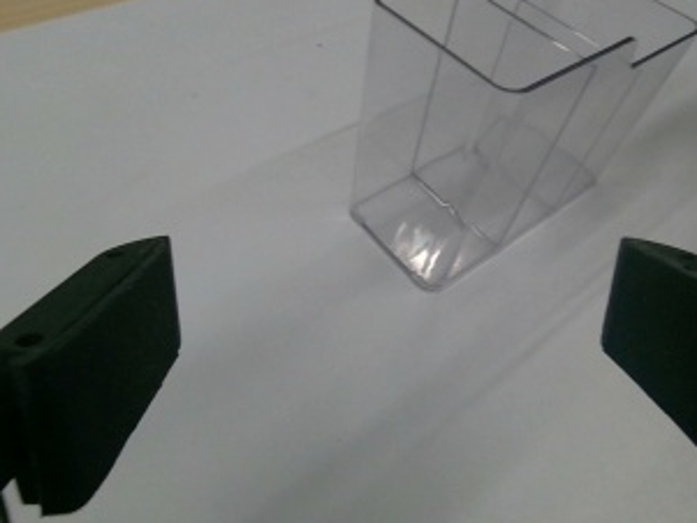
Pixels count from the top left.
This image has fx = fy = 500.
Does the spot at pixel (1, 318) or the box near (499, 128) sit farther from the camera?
spot at pixel (1, 318)
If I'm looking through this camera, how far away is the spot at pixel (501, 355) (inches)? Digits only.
7.9
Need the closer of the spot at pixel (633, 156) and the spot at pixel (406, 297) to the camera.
spot at pixel (406, 297)
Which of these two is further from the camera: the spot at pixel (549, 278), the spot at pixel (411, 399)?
spot at pixel (549, 278)
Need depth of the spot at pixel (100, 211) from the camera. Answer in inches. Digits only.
8.9
